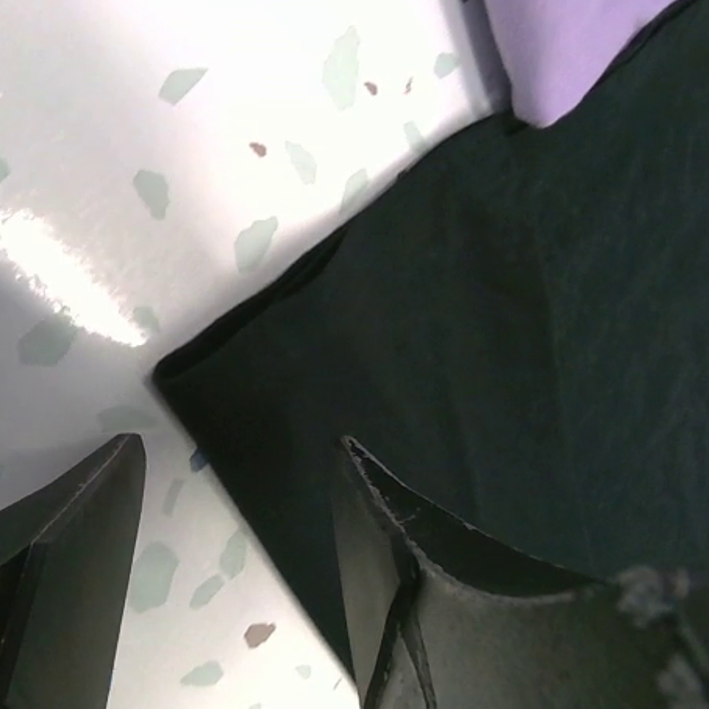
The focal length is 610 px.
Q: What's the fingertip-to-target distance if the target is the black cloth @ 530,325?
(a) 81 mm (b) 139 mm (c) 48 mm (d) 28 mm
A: b
